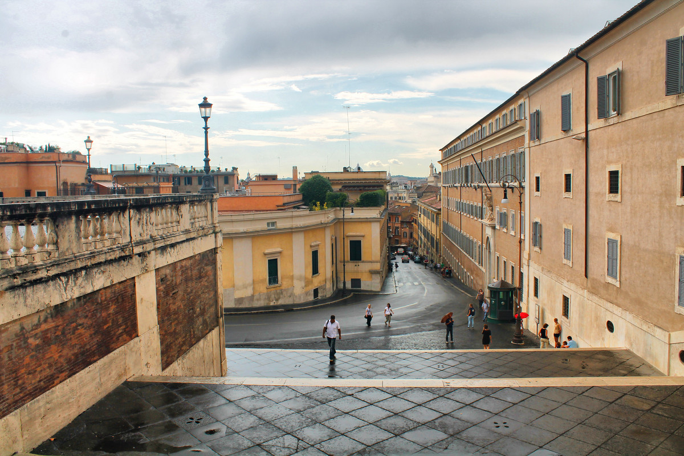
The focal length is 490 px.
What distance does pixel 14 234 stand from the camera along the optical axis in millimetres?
5516

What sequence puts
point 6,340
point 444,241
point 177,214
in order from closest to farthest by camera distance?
point 6,340, point 177,214, point 444,241

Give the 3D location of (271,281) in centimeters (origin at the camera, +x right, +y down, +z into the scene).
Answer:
(-434, 328, 3042)

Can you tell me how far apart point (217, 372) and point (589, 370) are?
9.03 m

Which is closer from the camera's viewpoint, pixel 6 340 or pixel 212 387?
pixel 6 340

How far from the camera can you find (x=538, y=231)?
77.4 feet

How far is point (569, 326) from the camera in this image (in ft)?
62.3

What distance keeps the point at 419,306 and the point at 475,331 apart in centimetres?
956

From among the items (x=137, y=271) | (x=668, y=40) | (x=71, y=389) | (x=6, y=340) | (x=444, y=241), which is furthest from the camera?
(x=444, y=241)

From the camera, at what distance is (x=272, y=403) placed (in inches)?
299

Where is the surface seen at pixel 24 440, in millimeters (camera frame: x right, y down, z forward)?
(-3596, 2403, 5590)

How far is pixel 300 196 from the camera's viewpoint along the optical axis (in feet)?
183

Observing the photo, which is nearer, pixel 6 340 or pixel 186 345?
pixel 6 340

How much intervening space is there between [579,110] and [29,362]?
18.5m

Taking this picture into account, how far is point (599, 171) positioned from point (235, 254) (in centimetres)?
1943

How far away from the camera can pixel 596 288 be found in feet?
54.7

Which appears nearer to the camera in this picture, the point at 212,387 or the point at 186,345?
the point at 212,387

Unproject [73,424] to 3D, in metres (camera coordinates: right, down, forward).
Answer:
(-3.46, 2.53, 6.38)

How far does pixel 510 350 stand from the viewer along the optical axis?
1503 cm

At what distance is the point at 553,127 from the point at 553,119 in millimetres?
315

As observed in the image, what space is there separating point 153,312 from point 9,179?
47248 millimetres

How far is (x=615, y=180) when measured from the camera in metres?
15.5

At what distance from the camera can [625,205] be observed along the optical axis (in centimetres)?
1469
